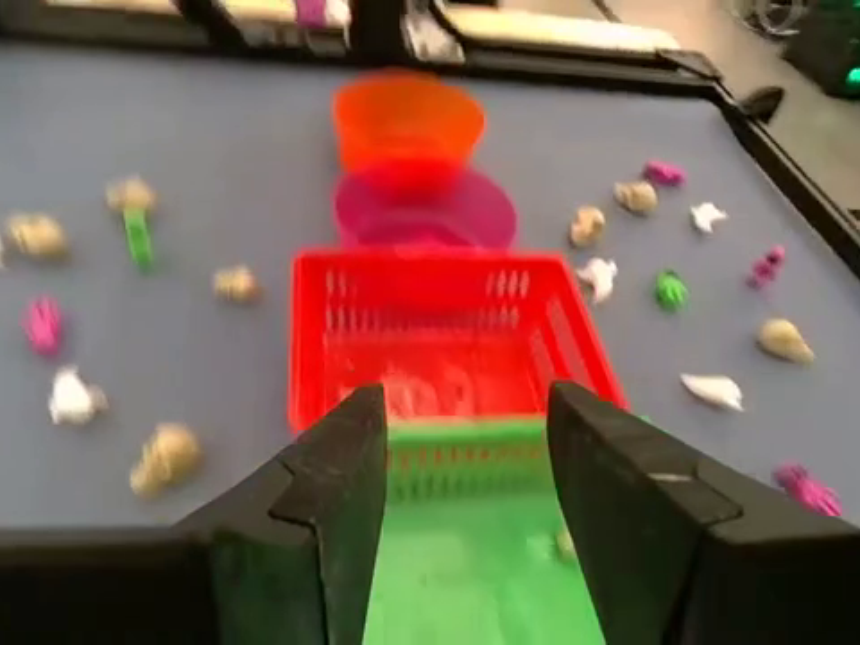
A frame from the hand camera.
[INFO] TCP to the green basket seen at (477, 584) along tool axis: 11cm
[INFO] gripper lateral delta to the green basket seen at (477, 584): right by 2cm
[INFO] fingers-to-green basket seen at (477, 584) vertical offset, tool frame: down by 15cm
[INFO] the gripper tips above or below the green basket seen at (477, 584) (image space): above
